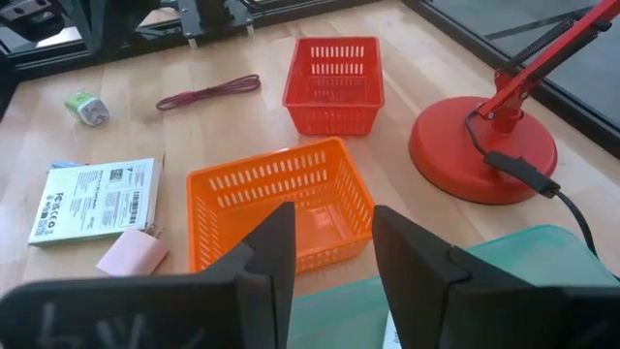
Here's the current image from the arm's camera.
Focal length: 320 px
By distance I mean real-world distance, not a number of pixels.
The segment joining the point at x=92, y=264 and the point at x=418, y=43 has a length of 0.556 meters.
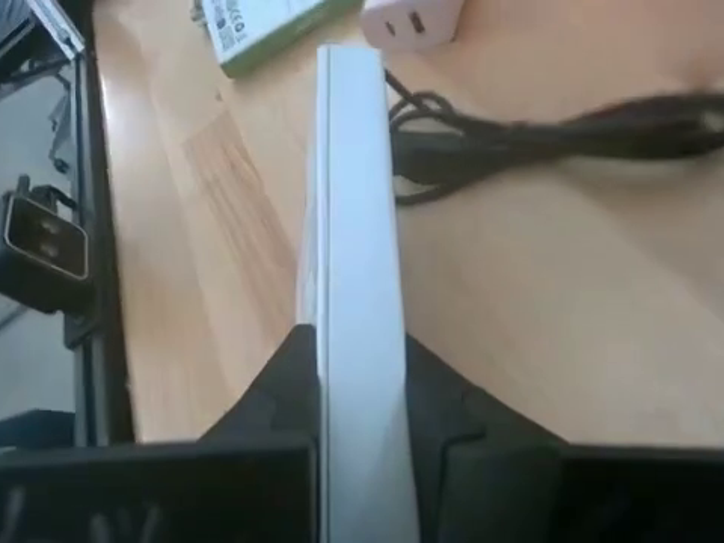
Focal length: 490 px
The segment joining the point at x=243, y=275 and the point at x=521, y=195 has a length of 0.112 meters.
